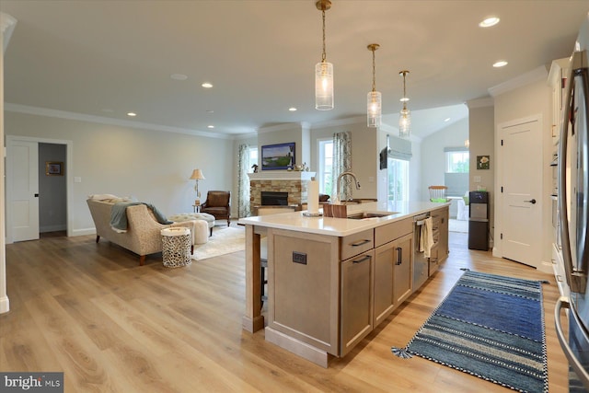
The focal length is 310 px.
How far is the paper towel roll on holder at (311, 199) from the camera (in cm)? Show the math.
Opposite edges: (313, 177), (312, 216)
Actual size ≈ 32.1 cm
Size in pixels = √((313 − 312)² + (216 − 177)²) = 39 px
Distance = focal length × actual size ÷ size in pixels = 310 × 32.1 ÷ 39 = 255.2 cm
